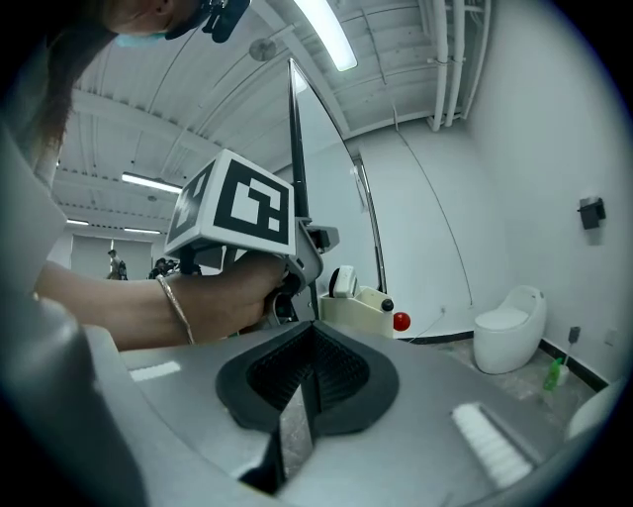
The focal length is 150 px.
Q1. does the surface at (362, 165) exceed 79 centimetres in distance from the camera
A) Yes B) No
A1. A

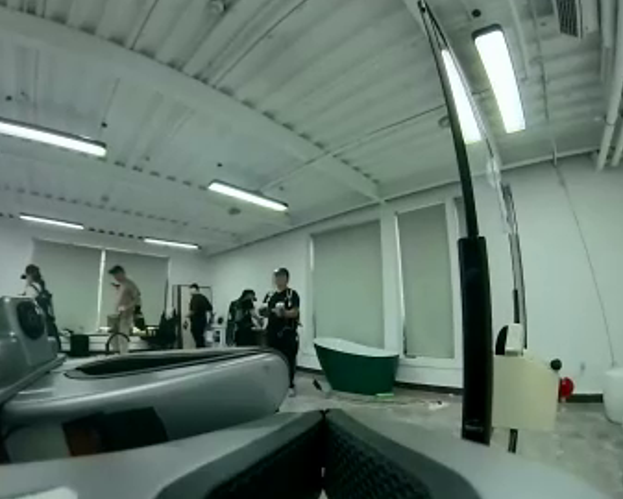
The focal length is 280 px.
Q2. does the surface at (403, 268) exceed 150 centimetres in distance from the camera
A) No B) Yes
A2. B

